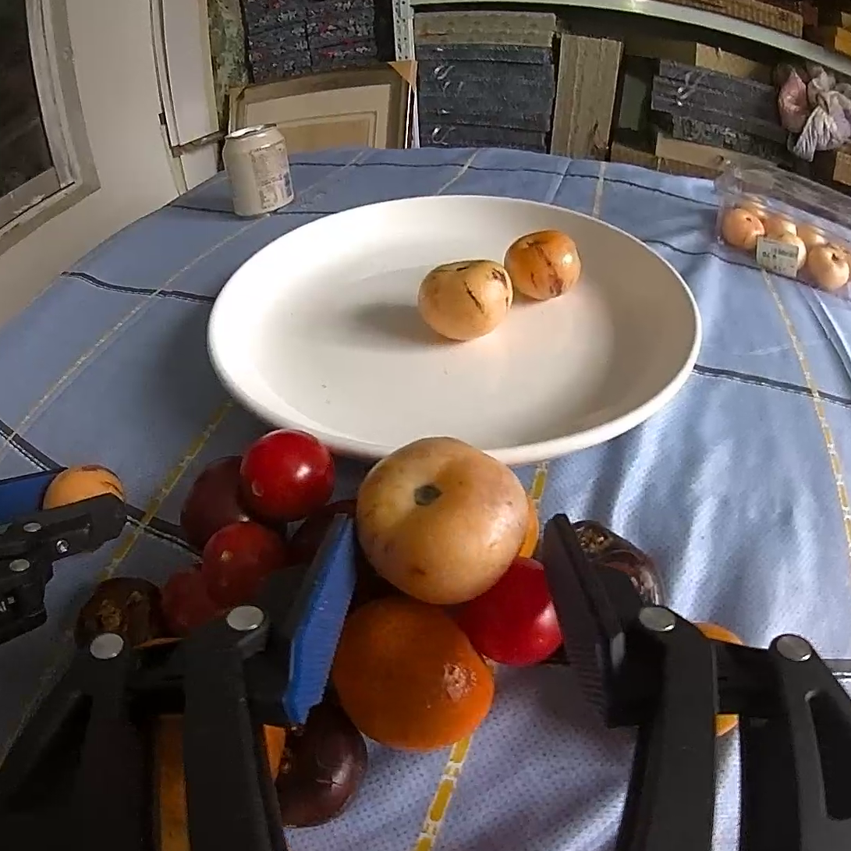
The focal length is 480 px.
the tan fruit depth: 10.6 cm.
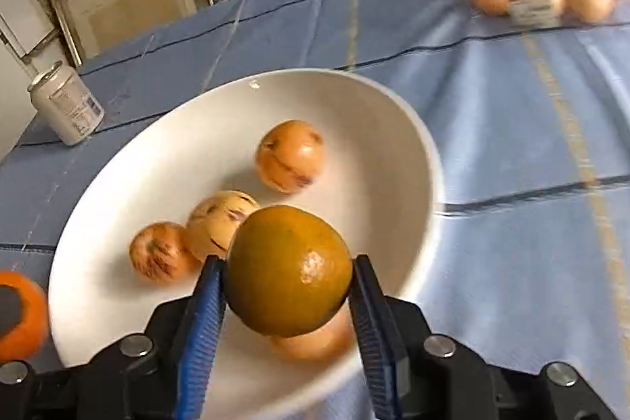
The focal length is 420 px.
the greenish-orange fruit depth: 10.3 cm.
